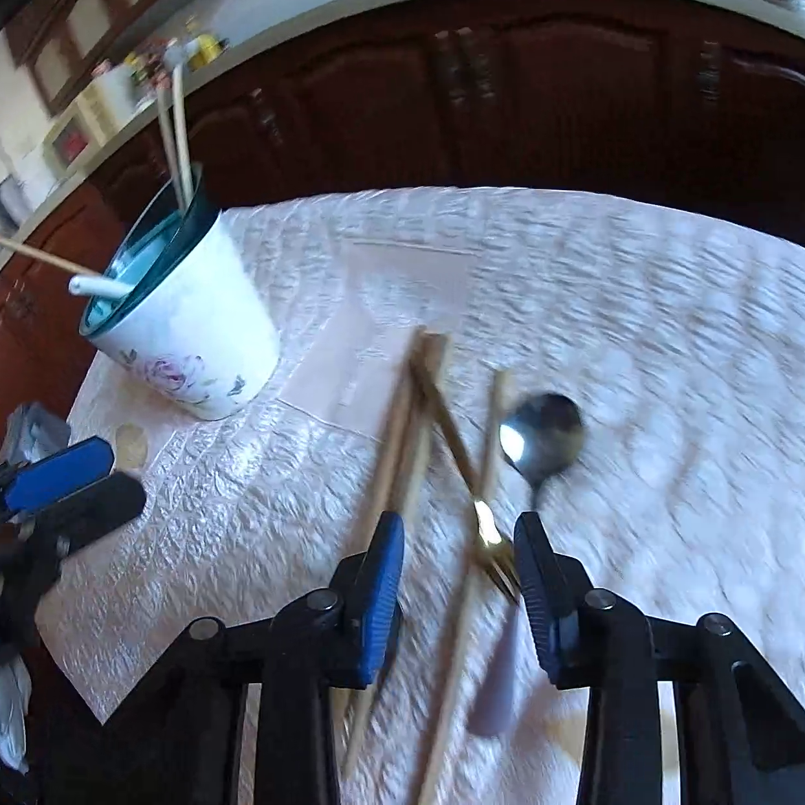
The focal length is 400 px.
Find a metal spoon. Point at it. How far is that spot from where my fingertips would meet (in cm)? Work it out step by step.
Where the fingertips would meet: at (454, 534), depth ≈ 12.9 cm
Metal spoon: at (543, 435), depth ≈ 17.9 cm
Forward = object depth - fingertip depth = 17.9 - 12.9 = 5.0 cm
Right of the fingertips ≈ 4.1 cm
Down from the fingertips ≈ -3.2 cm
Straight-line distance = √(forward² + right² + down²) = √(5.0² + 4.1² + (-3.2)²) = 7.2 cm
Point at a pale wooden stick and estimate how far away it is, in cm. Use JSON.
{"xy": [488, 459], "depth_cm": 19.0}
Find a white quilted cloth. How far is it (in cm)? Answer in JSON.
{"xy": [769, 470], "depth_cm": 15.0}
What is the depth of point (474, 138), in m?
0.592
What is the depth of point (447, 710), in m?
0.134
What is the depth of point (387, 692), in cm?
14.2
